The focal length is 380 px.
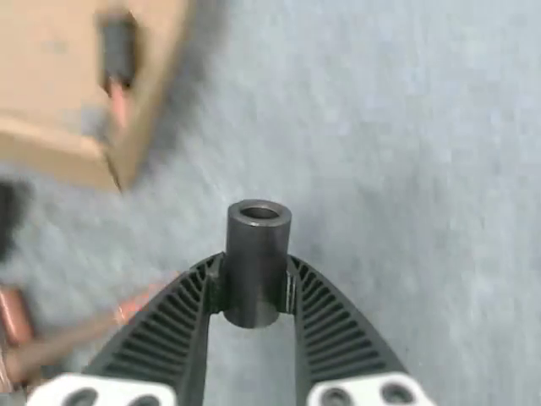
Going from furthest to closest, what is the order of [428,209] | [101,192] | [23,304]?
[428,209] → [101,192] → [23,304]

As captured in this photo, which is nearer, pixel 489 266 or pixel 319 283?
pixel 319 283

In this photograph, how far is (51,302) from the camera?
6.28 inches

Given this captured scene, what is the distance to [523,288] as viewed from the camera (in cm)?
21.1

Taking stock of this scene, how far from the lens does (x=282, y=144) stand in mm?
217

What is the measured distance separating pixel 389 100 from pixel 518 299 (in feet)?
0.457

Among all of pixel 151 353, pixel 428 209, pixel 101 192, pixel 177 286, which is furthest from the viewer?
pixel 428 209

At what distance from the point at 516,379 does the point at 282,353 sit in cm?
11.6

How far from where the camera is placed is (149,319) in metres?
0.093

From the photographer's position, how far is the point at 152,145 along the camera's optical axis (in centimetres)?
19.8

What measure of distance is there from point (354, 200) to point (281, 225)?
0.365 ft

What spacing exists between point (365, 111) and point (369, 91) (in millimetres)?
17

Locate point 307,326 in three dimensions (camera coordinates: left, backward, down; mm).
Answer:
(-7, -97, 31)

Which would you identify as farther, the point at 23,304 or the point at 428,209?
the point at 428,209

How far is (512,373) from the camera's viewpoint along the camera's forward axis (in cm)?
18.4

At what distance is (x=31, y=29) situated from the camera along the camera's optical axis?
0.705ft

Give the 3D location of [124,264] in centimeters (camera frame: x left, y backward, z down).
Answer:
(6.9, -17.2, 2.7)

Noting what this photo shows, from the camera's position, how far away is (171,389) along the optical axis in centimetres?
7.4

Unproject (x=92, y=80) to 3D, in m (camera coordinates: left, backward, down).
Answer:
(0.101, -0.208, -0.067)

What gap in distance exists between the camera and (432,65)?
0.272 meters

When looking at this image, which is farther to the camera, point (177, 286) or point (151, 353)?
point (177, 286)

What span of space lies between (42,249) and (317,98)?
0.552 ft

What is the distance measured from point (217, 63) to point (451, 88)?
0.162 metres
